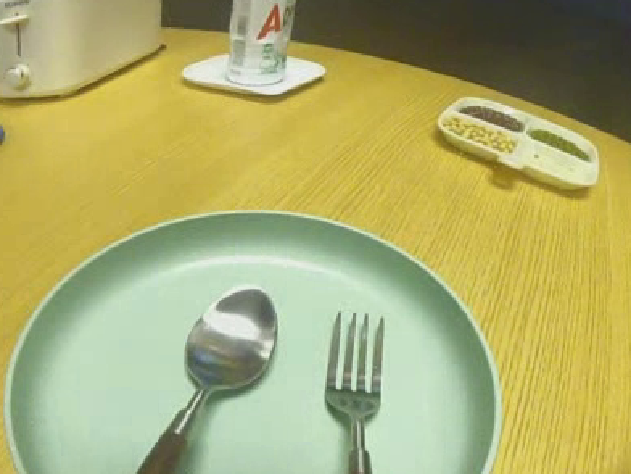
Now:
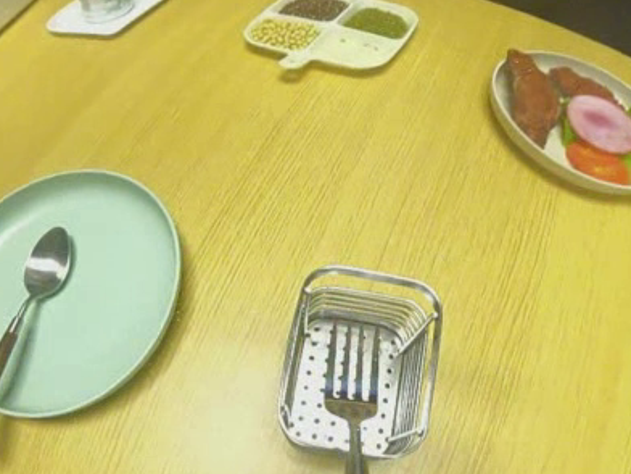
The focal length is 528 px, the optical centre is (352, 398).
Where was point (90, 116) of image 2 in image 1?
[264, 172]
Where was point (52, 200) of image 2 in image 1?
[238, 248]
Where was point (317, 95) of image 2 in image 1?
[536, 207]
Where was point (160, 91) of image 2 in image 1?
[353, 163]
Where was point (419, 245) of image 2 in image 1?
out of view
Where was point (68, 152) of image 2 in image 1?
[238, 203]
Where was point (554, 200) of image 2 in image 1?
out of view
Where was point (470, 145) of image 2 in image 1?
out of view
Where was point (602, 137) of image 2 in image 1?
out of view
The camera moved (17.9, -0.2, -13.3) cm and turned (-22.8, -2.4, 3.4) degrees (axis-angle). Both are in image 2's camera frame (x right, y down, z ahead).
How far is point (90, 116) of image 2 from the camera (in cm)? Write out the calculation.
Same point in image 1: (264, 172)
Lens distortion: too large to triangulate
Depth by eye ~ 38.3 cm
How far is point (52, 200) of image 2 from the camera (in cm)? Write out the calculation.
Same point in image 1: (238, 248)
Lens distortion: too large to triangulate
Depth by eye ~ 34.8 cm
